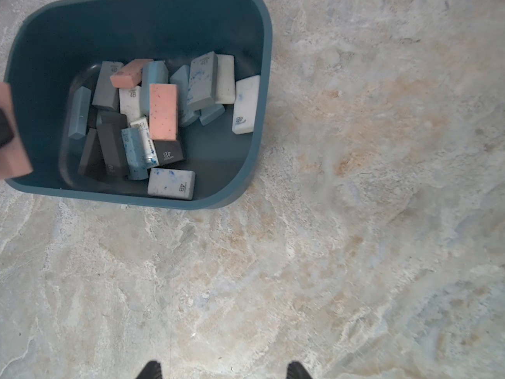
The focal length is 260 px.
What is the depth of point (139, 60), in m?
0.267
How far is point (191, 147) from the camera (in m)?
0.257
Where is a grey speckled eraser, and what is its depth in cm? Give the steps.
Pixel: (202, 76)
Edge pixels: (200, 109), (203, 55)
Apparent size = √((203 − 200)² + (109 − 55)²) = 54 px
True size ≈ 4.7 cm
Depth = focal length × true size ÷ apparent size = 260 × 4.7 ÷ 54 = 22.6 cm
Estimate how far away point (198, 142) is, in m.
0.255
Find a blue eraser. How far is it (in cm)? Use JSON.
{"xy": [81, 99], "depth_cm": 25.9}
